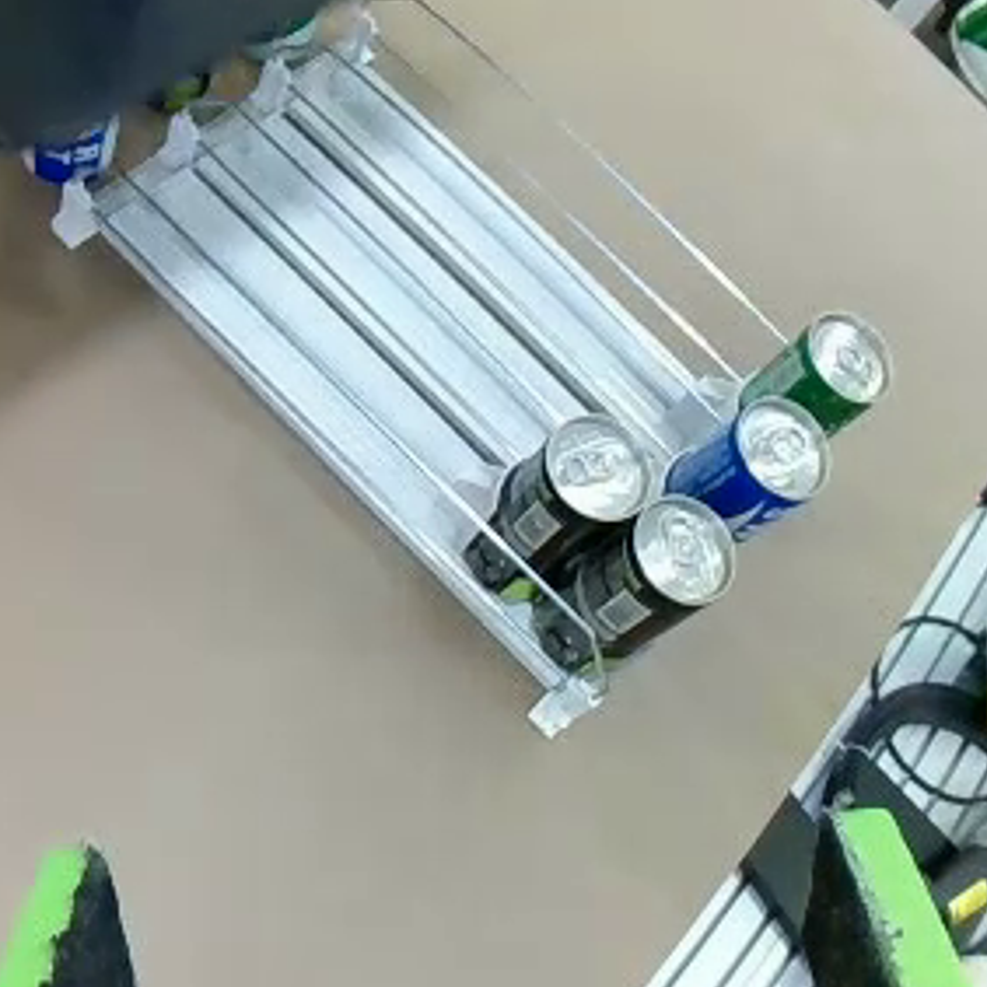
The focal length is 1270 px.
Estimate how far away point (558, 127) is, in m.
0.793
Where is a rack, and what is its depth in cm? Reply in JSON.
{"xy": [337, 222], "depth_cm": 70.7}
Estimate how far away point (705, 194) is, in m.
0.811
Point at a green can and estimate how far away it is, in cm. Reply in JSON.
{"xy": [834, 372], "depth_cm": 59.2}
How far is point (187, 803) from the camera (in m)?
0.570
